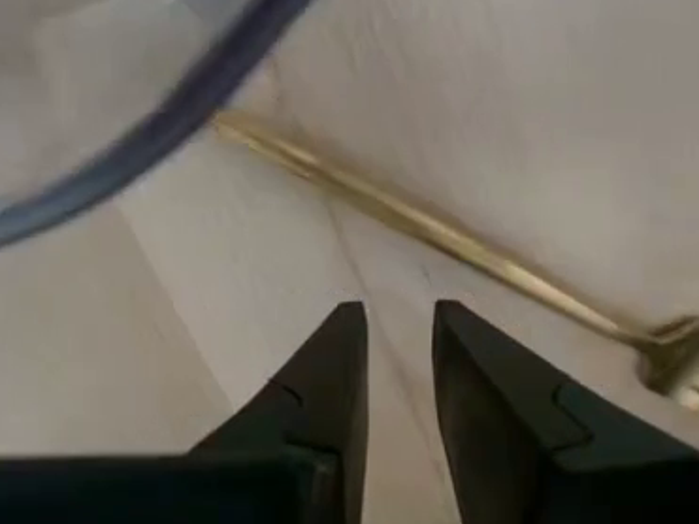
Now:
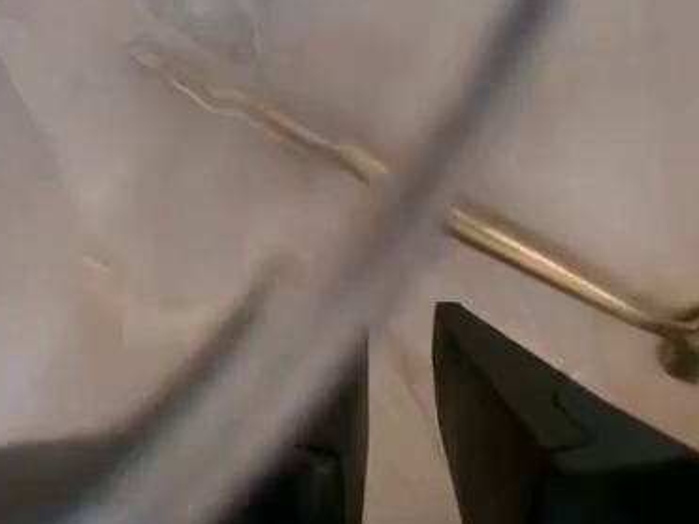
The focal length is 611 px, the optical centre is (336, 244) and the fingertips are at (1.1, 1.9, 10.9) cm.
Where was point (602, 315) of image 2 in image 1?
[583, 329]
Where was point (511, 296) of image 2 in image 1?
[499, 309]
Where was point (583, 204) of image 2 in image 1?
[562, 227]
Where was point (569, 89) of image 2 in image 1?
[543, 122]
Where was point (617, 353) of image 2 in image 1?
[598, 366]
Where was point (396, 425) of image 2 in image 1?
[392, 435]
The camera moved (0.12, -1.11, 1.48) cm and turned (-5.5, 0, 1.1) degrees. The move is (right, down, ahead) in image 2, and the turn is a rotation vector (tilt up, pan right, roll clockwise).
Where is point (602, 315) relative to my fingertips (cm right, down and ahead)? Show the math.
Match in image 1: (583, 329)
Lens distortion: small
With the camera's turn undone = (583, 329) rotated by (5.5, 0, -1.1) degrees = (582, 265)
Shift in y = 265 − 315 = -50 px
Pixels from centre = 265 − 244 = 21 px
Depth = (focal length × move down − pixels from centre × move ahead) ÷ shift = (611 × (-1.11) − 21 × 1.48) ÷ (-50) = (-678.21 − 31.08) ÷ (-50) = -709.29 ÷ (-50) = 14.2 cm
Right of the camera = (x − centre x) × depth ÷ focal length = (602 − 336) × 14.2 ÷ 611 = 6.2 cm
Down from the camera = (y − centre y) × depth ÷ focal length = (315 − 244) × 14.2 ÷ 611 = 1.7 cm
From the fingertips = (right, down, depth) − fingertips = (6.2, 1.7, 14.2) − (1.1, 1.9, 10.9) = (5.1, -0.2, 3.3) cm
Would the fingertips close on that exact spot? no
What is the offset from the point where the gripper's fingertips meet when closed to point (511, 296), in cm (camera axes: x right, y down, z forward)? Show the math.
Match in image 1: (499, 309)
Lens distortion: small
With the camera's turn undone = (499, 309) rotated by (5.5, 0, -1.1) degrees = (499, 247)
Shift in y = 247 − 296 = -49 px
Pixels from centre = 247 − 244 = 3 px
Depth = (focal length × move down − pixels from centre × move ahead) ÷ shift = (611 × (-1.11) − 3 × 1.48) ÷ (-49) = (-678.21 − 4.44) ÷ (-49) = -682.65 ÷ (-49) = 13.9 cm
Right of the camera = (x − centre x) × depth ÷ focal length = (511 − 336) × 13.9 ÷ 611 = 4.0 cm
Down from the camera = (y − centre y) × depth ÷ focal length = (296 − 244) × 13.9 ÷ 611 = 1.2 cm
From the fingertips = (right, down, depth) − fingertips = (4.0, 1.2, 13.9) − (1.1, 1.9, 10.9) = (2.9, -0.7, 3.0) cm
Would the fingertips close on that exact spot? no
